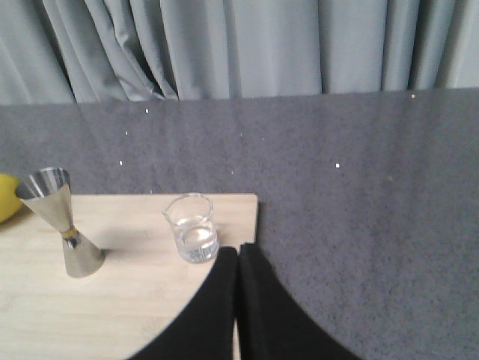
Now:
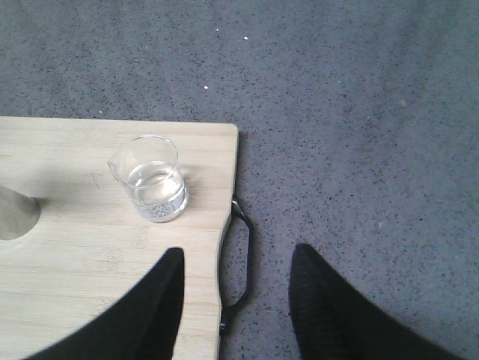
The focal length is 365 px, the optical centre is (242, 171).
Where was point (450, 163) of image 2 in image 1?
[432, 219]
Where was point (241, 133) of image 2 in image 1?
[260, 202]
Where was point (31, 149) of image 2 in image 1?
[99, 216]
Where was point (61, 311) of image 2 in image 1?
[119, 327]
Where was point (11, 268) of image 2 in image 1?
[81, 297]
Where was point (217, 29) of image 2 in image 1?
[241, 134]
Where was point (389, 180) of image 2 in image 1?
[382, 233]
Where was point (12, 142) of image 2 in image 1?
[85, 211]
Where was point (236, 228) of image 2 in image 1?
hidden
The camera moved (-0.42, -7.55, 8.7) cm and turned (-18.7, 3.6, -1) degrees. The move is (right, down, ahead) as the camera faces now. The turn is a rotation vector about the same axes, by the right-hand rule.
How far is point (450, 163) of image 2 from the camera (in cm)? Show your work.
Same point in image 1: (432, 219)
Lens distortion: small
Corrected for the turn = (432, 219) rotated by (18.7, -3.6, 1) degrees = (405, 102)
Parallax in y = 102 - 163 = -61 px
Pixels from centre = 102 - 171 = -69 px
Depth = (focal length · move down - pixels from centre · move ahead) / parallax = (365 · (-7.55) - (-69) · 8.7) / (-61) = (-2755.75 - (-600.3)) / (-61) = -2155.45 / (-61) = 35.3 cm
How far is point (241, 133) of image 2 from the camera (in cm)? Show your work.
Same point in image 1: (260, 202)
Lens distortion: small
Corrected for the turn = (260, 202) rotated by (18.7, -3.6, 1) degrees = (238, 81)
Parallax in y = 81 - 133 = -52 px
Pixels from centre = 81 - 171 = -90 px
Depth = (focal length · move down - pixels from centre · move ahead) / parallax = (365 · (-7.55) - (-90) · 8.7) / (-52) = (-2755.75 - (-783)) / (-52) = -1972.75 / (-52) = 37.9 cm
